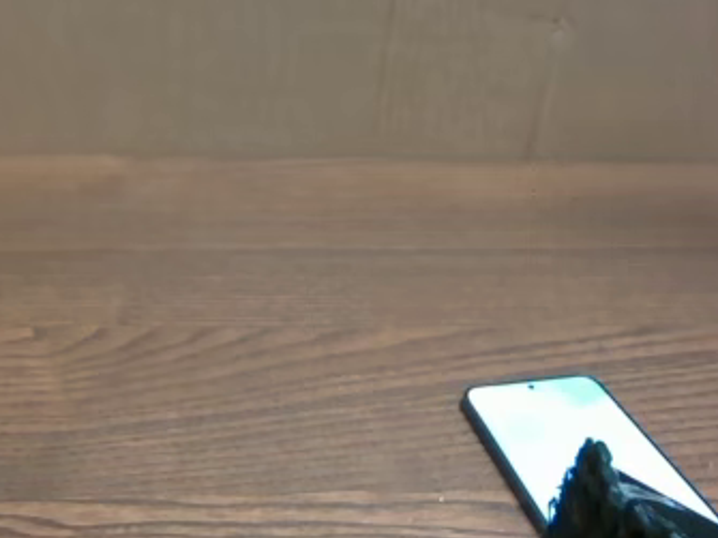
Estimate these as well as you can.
Tell me the distance from the viewpoint to point [39, 288]. Answer in centimeters. Number only. 40.9
is point [146, 399] more distant from the lens than point [95, 309] nope
does point [303, 521] sit further than 17 cm away from the lens yep
At what distance from the camera does point [341, 56] appear? Answer in centimeters. Number only. 59.5
